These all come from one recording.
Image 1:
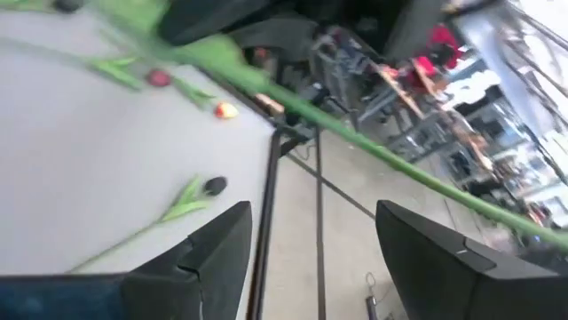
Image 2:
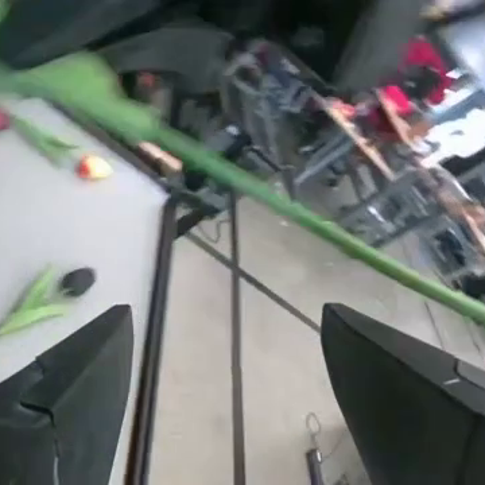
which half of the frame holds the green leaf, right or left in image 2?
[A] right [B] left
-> B
